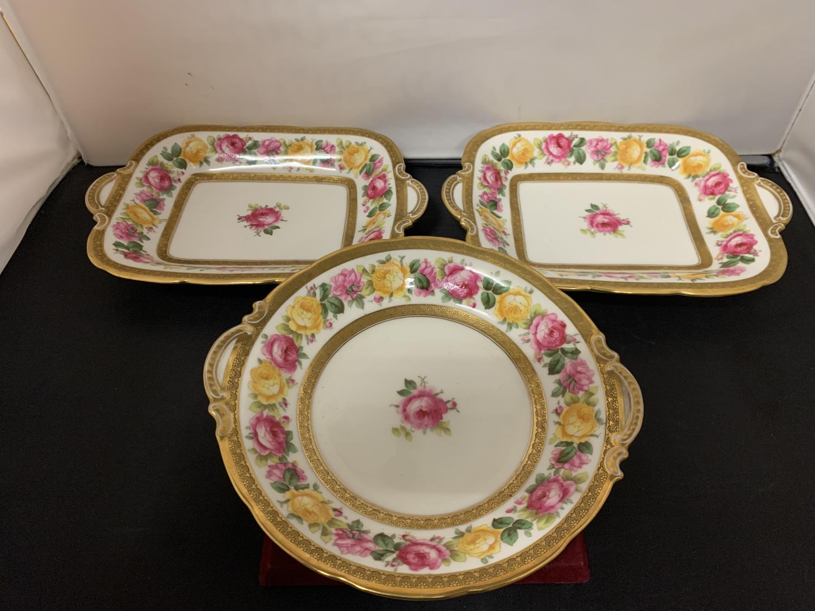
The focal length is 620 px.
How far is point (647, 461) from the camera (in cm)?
41.4
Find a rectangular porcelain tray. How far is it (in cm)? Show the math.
Pixel: (621, 208)
Edges: (447, 181), (780, 237)
Apparent span = √((780 - 447)² + (237 - 181)²) = 338 px
True span ≈ 27.6 cm
Depth = focal length × true span / apparent span = 620 × 27.6 / 338 = 50.6 cm
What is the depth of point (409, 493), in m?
0.371
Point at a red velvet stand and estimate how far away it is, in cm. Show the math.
Pixel: (306, 577)
Edges: (260, 569), (588, 565)
Apparent span = √((588 - 260)² + (569 - 565)²) = 328 px
True span ≈ 19.5 cm
Depth = focal length × true span / apparent span = 620 × 19.5 / 328 = 36.9 cm
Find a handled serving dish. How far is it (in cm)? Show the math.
Pixel: (422, 416)
Edges: (207, 394), (634, 436)
Apparent span = √((634 - 207)² + (436 - 394)²) = 429 px
True span ≈ 26.5 cm
Depth = focal length × true span / apparent span = 620 × 26.5 / 429 = 38.3 cm
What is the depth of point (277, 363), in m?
0.394
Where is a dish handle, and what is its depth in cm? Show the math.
Pixel: (626, 408)
Edges: (601, 335), (621, 477)
Apparent span = √((621 - 601)² + (477 - 335)²) = 143 px
True span ≈ 8.2 cm
Depth = focal length × true span / apparent span = 620 × 8.2 / 143 = 35.6 cm
